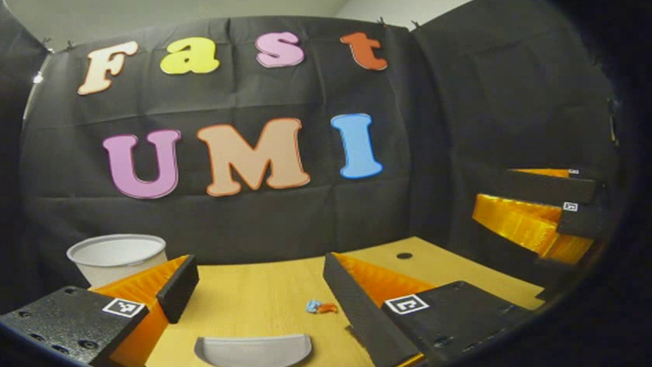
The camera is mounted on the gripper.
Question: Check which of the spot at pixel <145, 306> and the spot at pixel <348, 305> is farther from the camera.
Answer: The spot at pixel <348, 305> is further away.

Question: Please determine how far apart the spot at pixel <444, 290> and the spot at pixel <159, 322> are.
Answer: Straight line: 114 millimeters.

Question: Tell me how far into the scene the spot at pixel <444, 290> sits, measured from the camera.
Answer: Around 83 millimeters.

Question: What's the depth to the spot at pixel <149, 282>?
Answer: About 84 millimeters.

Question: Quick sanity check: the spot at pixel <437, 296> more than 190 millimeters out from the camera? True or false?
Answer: False.

